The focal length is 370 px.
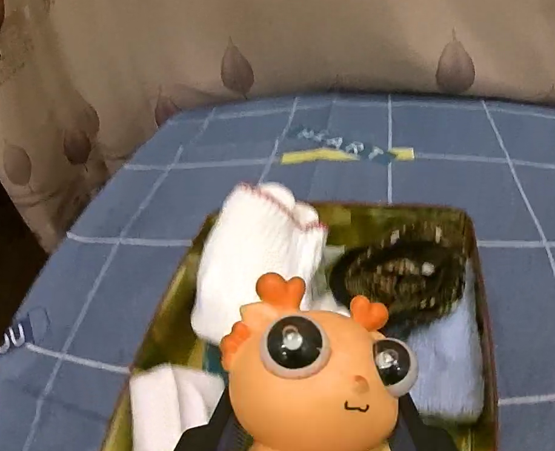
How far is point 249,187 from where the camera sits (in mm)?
206

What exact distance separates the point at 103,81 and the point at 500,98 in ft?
1.872

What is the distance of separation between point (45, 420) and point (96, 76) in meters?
0.482

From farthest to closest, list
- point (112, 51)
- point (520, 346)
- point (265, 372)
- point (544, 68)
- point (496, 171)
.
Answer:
point (112, 51), point (544, 68), point (496, 171), point (520, 346), point (265, 372)

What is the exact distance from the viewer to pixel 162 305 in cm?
20.3

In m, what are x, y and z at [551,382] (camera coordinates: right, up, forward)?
(0.157, -0.084, 0.155)

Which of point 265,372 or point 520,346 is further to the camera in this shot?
point 520,346

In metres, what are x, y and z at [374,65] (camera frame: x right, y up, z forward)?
(0.118, 0.211, 0.439)

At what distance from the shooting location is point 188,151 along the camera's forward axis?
0.455m

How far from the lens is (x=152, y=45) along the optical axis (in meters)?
0.487

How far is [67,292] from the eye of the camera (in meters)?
0.305

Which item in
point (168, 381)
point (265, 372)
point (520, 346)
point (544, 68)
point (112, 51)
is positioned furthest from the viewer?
point (112, 51)

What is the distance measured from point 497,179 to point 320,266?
0.724 feet

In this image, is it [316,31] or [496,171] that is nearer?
[496,171]

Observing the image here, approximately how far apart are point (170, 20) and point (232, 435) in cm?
53.1

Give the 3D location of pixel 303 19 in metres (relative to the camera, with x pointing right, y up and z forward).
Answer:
(0.026, 0.262, 0.417)

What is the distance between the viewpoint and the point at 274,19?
42.7 cm

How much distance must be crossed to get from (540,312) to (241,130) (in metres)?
0.391

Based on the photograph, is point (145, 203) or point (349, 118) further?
point (349, 118)

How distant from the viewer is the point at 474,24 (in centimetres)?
36.9

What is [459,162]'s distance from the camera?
0.334m

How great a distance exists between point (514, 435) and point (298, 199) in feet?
0.837

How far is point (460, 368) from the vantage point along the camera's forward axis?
14.7 cm
